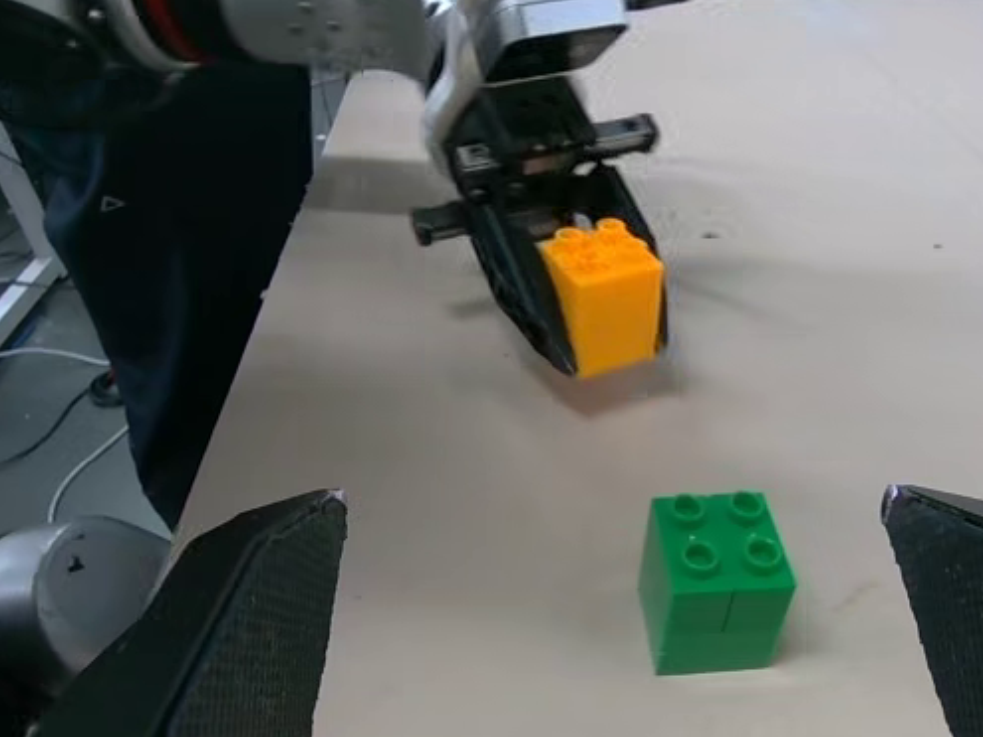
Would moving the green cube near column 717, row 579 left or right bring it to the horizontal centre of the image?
left
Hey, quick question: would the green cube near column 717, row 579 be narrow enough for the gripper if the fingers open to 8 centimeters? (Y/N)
Y
